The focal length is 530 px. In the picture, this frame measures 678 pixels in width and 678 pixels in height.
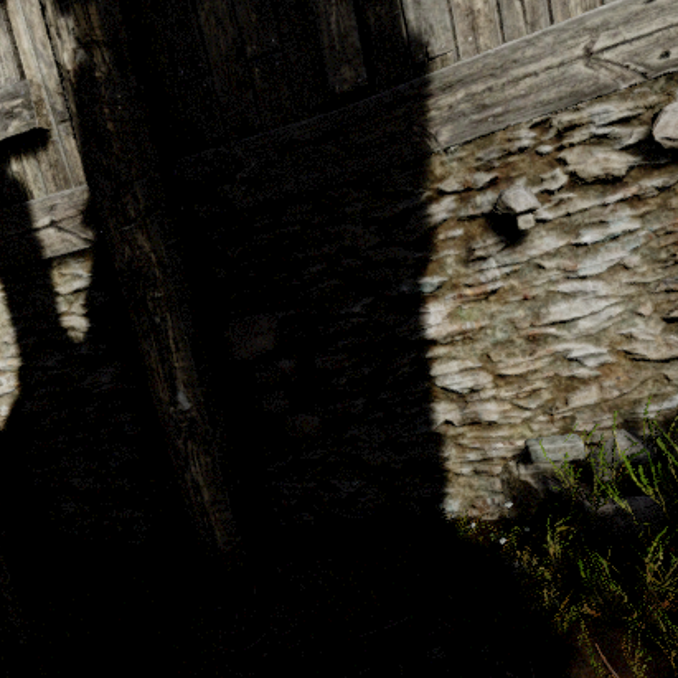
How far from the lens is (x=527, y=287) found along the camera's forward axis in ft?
11.0

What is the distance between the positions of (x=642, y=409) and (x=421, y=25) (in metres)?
2.57

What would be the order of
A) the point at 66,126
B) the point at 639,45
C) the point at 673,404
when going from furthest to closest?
the point at 66,126, the point at 673,404, the point at 639,45

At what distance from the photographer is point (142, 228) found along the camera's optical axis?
340 centimetres

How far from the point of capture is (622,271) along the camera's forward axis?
10.6 ft

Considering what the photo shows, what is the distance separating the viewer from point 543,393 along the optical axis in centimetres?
342

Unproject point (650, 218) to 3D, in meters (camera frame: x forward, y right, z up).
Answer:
(3.17, 1.73, 0.64)

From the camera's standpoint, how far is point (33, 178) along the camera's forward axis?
385 centimetres

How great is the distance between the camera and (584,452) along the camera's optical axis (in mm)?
3319

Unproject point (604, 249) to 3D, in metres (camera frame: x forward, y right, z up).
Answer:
(3.25, 1.52, 0.49)

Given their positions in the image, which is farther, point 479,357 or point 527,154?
point 479,357

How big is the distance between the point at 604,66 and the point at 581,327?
138cm

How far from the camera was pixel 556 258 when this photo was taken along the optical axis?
10.8 ft

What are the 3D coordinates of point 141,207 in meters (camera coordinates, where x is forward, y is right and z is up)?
(3.39, -1.27, 0.82)

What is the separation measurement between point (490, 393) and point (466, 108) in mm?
1695

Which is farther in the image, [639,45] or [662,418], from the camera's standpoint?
[662,418]

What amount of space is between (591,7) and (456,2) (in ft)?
2.27

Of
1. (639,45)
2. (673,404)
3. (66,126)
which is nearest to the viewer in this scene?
(639,45)

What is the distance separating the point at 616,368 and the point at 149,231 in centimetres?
302

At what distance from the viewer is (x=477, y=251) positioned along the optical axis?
3.36m

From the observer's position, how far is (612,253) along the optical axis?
3.24 m

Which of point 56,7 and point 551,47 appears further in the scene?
point 56,7

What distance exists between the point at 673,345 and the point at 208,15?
3.43m
